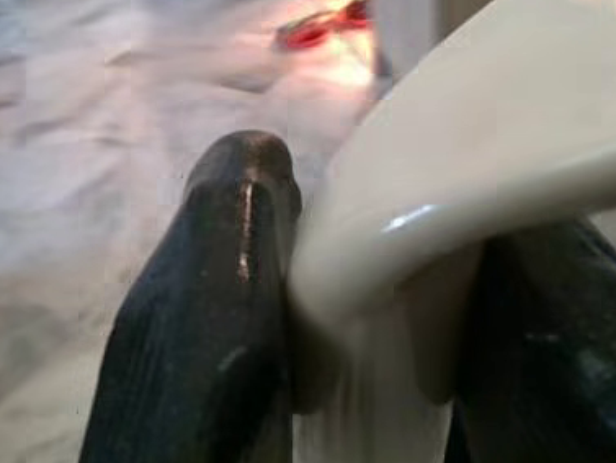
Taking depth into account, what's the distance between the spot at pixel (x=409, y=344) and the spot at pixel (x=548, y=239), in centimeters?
The distance is about 1.8 centimeters.
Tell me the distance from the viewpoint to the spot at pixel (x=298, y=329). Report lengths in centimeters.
Approximately 6.9 centimeters.
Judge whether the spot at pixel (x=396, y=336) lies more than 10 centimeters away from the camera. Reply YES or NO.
NO
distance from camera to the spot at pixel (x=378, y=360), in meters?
It's roughly 0.070 meters from the lens.
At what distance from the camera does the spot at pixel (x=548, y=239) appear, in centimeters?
It's about 6.9 centimeters away.
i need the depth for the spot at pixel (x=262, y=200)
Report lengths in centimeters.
The spot at pixel (x=262, y=200) sits about 7.2 centimeters away.
